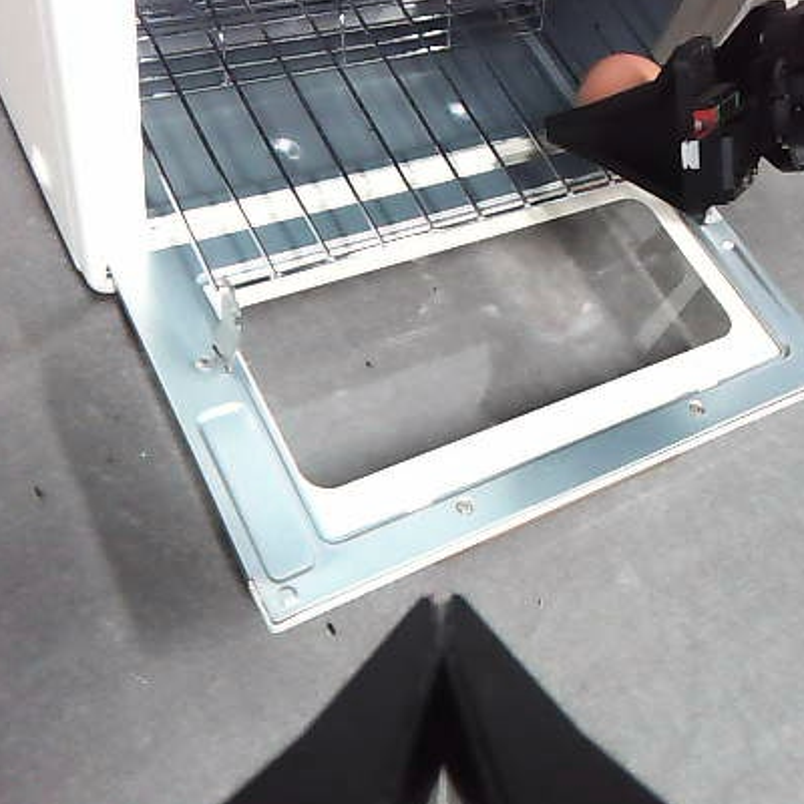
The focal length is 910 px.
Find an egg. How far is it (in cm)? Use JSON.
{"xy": [620, 79], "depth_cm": 42.8}
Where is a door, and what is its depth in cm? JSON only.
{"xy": [489, 441], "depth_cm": 36.6}
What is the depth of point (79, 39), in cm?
26.7
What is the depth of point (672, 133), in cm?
38.8
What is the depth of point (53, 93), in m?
0.292
